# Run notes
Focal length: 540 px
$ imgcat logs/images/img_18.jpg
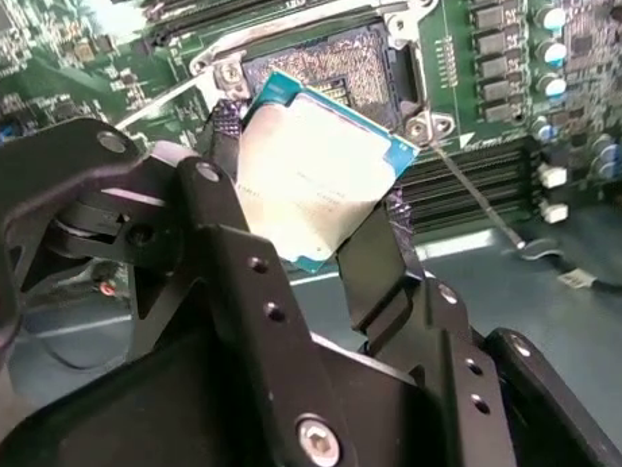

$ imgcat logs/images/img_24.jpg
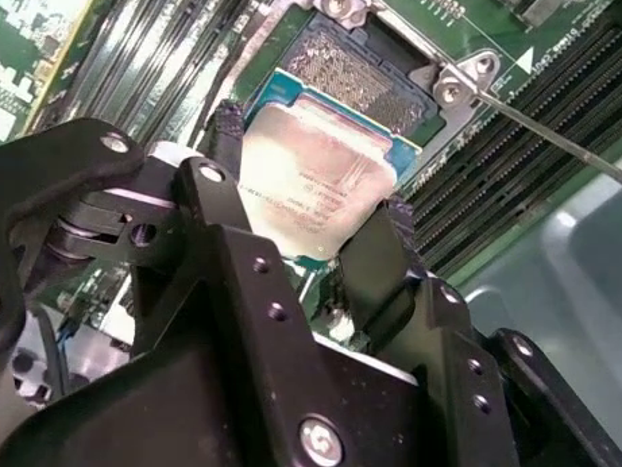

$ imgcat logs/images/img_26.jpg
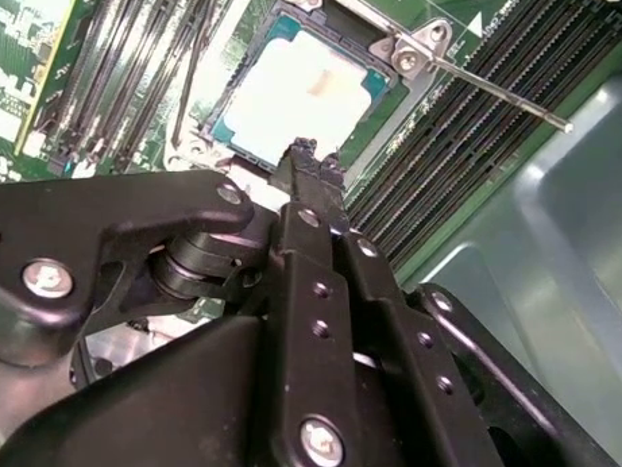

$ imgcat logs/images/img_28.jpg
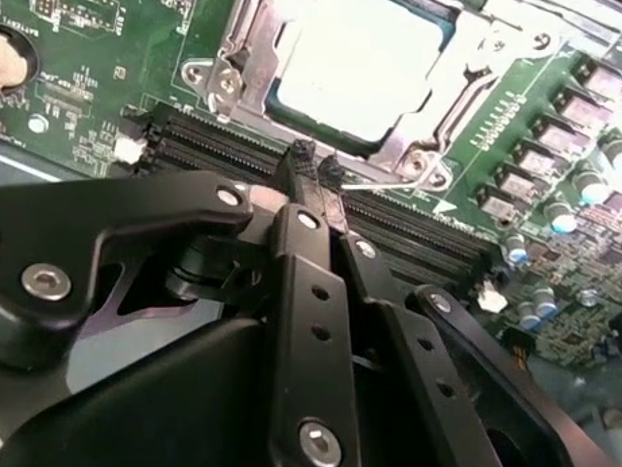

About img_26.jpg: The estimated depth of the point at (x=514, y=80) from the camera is 0.196 m.
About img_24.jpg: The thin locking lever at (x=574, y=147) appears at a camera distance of 0.136 m.
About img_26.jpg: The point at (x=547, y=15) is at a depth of 0.183 m.
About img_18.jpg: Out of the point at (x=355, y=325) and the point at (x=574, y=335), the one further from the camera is the point at (x=574, y=335).
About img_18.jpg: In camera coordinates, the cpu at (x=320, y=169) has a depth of 0.143 m.
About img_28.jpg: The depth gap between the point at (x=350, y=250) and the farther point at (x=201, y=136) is 0.069 m.
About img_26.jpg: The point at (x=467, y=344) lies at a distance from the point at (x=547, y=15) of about 0.128 m.
